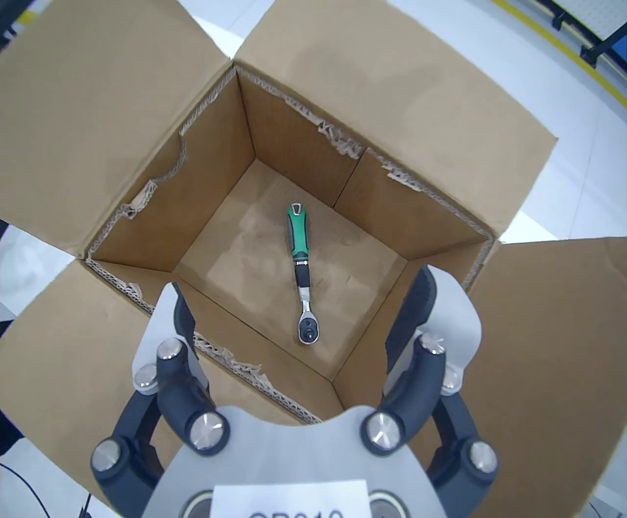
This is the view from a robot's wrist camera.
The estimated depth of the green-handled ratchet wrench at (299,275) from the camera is thirty-three centimetres.
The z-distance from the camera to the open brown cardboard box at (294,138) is twenty-six centimetres.
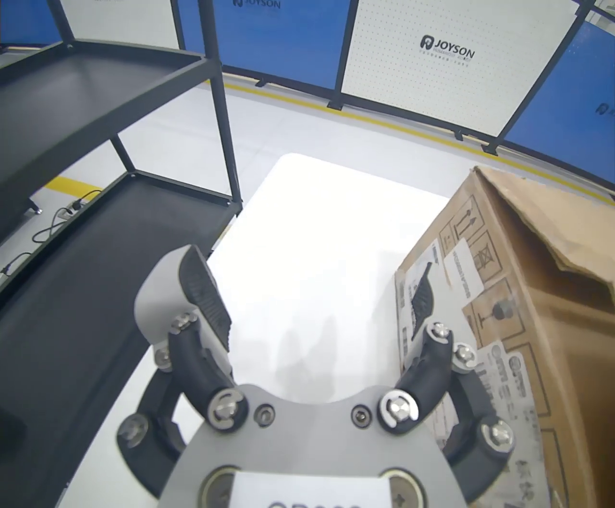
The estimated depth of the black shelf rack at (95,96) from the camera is twenty-nine centimetres.
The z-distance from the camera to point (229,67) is two hundred nine centimetres.
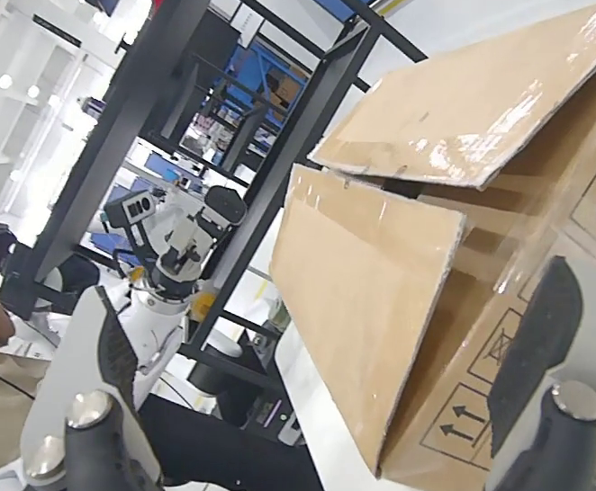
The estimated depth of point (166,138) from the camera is one hundred ninety-four centimetres.
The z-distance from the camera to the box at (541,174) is eighteen centimetres.
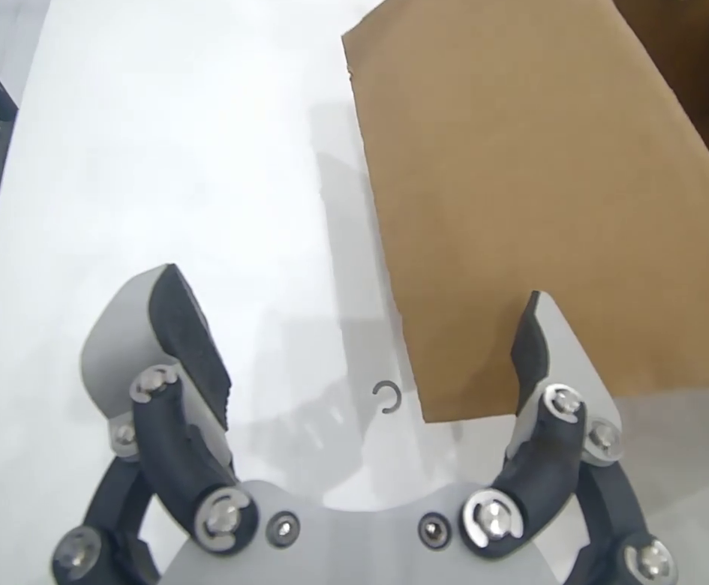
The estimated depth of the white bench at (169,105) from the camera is twenty-five centimetres.
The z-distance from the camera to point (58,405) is eighteen centimetres.
